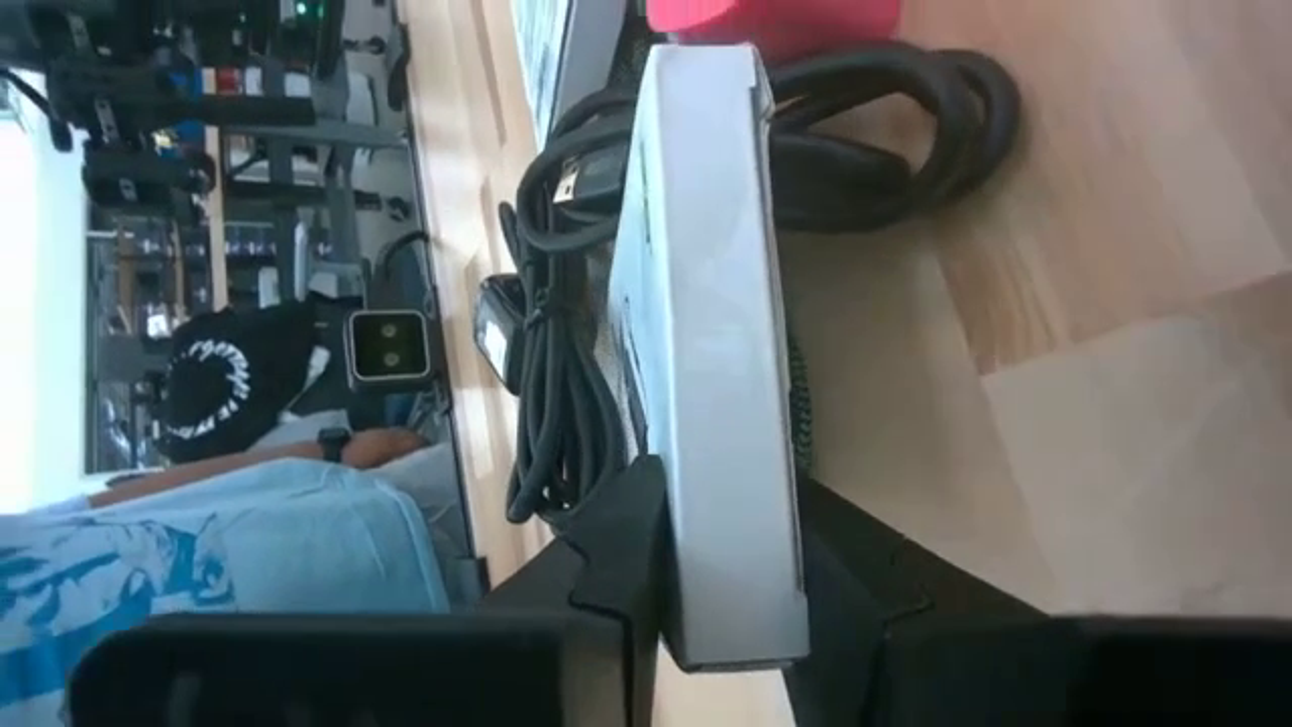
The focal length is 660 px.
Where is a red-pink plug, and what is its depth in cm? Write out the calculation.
Location: (814, 31)
Endpoints: (669, 32), (893, 32)
Size in the image = 893 - 669 = 224 px
True size ≈ 4.4 cm
Depth = focal length * true size / size in the image = 660 * 4.4 / 224 = 13.0 cm
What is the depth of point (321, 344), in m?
2.152
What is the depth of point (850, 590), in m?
0.067
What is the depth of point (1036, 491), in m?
0.111
